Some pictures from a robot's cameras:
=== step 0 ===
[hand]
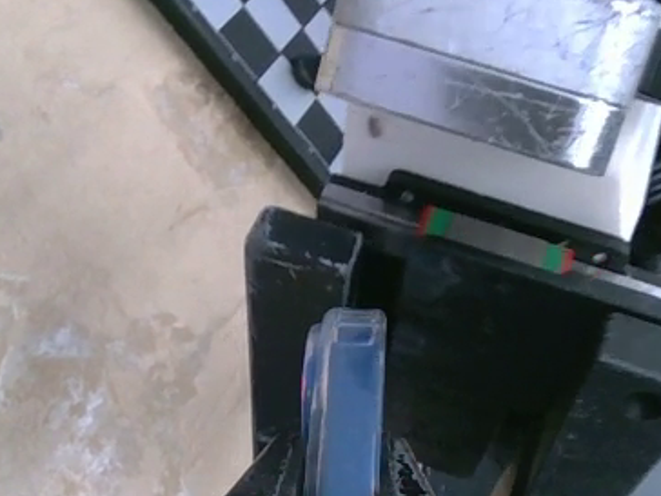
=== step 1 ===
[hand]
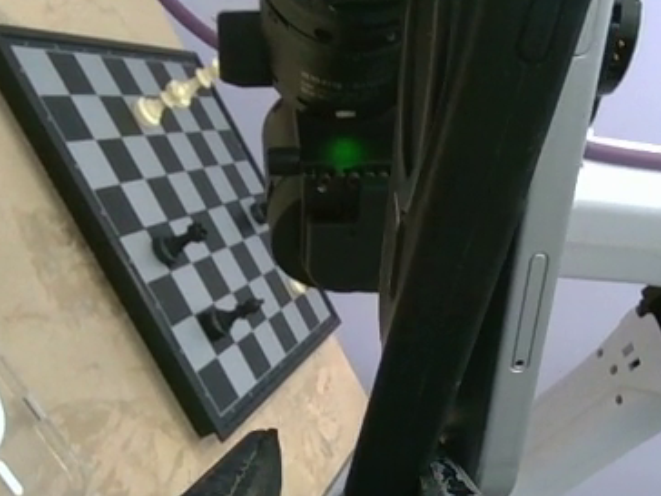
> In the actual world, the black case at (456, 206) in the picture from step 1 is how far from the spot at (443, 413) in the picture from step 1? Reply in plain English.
Measured in 3D, the distance from the black case at (456, 206) in the picture from step 1 to the spot at (443, 413) in the picture from step 1 is 3.4 centimetres.
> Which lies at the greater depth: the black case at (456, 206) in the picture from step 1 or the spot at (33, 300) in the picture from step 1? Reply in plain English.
Between the black case at (456, 206) in the picture from step 1 and the spot at (33, 300) in the picture from step 1, the greater distance from the camera belongs to the spot at (33, 300) in the picture from step 1.
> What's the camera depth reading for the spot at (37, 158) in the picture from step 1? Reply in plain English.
The distance from the camera to the spot at (37, 158) in the picture from step 1 is 54.7 centimetres.
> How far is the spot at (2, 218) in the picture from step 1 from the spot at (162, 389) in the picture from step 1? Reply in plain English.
Going straight from the spot at (2, 218) in the picture from step 1 to the spot at (162, 389) in the picture from step 1 covers 15.2 centimetres.
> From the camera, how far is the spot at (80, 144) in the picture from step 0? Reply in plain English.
The distance between the lens and the spot at (80, 144) in the picture from step 0 is 41.5 centimetres.
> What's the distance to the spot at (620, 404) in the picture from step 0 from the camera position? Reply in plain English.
By my estimate, the spot at (620, 404) in the picture from step 0 is 14.2 centimetres from the camera.
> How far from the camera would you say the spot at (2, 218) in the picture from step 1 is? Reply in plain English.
The scene depth at the spot at (2, 218) in the picture from step 1 is 48.7 centimetres.
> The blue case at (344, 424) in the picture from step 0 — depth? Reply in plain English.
Seen from the camera, the blue case at (344, 424) in the picture from step 0 lies at a depth of 11.6 centimetres.
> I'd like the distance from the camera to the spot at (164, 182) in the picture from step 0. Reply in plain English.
The scene depth at the spot at (164, 182) in the picture from step 0 is 44.5 centimetres.
